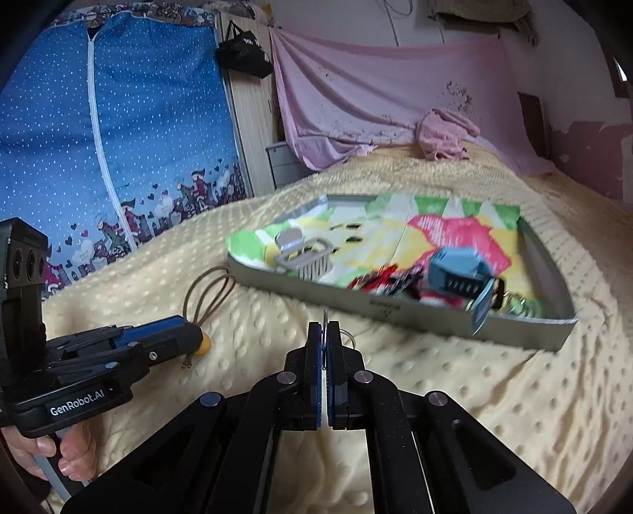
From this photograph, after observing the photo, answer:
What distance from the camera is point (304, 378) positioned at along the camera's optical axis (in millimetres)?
81

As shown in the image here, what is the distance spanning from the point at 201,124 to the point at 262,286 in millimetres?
1053

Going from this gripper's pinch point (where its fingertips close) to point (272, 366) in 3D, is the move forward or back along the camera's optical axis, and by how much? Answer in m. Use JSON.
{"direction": "forward", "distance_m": 0.036}

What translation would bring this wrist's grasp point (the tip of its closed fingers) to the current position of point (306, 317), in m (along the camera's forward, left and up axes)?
(0.069, 0.010, -0.006)

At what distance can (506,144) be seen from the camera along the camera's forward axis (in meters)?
1.028

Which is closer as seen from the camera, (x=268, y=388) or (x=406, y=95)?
(x=268, y=388)

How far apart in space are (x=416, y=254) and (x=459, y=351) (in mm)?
151

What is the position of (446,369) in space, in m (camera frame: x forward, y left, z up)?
(0.134, -0.085, -0.068)

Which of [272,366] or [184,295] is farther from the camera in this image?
[184,295]

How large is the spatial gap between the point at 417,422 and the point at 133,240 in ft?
3.105

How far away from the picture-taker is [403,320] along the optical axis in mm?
173

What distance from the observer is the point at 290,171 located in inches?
56.92

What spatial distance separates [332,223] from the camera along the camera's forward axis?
1.260ft

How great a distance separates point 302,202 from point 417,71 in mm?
1487

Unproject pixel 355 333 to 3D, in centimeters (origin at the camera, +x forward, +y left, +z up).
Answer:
(18.1, -2.9, -5.1)

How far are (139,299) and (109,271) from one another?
0.282 feet

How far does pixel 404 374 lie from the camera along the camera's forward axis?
0.141m

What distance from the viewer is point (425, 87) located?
1.137 meters

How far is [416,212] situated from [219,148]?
1.031 meters

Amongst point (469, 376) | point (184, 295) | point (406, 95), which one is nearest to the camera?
point (469, 376)

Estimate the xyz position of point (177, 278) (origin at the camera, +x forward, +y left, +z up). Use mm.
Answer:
(282, 185, -16)

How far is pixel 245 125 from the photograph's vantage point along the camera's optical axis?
1223mm

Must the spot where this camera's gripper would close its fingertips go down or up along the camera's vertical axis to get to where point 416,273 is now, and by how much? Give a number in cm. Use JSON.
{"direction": "up", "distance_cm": 2.9}

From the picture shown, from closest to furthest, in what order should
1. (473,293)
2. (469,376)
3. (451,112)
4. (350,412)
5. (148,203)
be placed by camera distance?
(350,412)
(469,376)
(473,293)
(148,203)
(451,112)

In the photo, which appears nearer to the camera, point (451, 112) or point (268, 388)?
point (268, 388)

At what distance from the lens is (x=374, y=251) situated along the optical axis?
28.8cm

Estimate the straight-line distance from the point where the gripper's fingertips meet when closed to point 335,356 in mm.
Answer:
38
